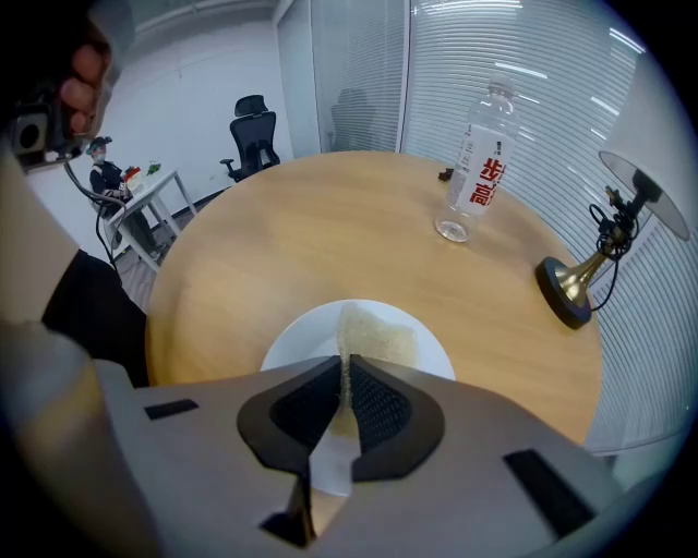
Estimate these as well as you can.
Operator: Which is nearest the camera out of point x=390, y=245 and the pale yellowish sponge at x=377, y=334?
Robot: the pale yellowish sponge at x=377, y=334
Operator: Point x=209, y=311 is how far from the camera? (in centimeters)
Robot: ~16.1 cm
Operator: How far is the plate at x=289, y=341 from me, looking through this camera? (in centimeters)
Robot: ~13.2 cm
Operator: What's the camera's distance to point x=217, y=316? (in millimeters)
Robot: ~157 mm
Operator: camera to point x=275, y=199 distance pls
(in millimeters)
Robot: ~319 mm
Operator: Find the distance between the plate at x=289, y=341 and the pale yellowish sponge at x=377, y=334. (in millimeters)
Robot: ~76 mm
